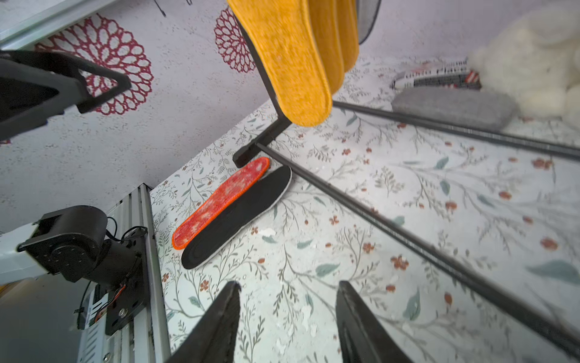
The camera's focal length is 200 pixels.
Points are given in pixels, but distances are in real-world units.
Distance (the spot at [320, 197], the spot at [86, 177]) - 25 in.
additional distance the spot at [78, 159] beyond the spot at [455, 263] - 13 in.
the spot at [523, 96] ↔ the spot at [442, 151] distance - 4 in.
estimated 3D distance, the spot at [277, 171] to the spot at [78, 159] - 21 in.
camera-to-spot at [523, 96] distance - 11 in.
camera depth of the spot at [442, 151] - 12 in.
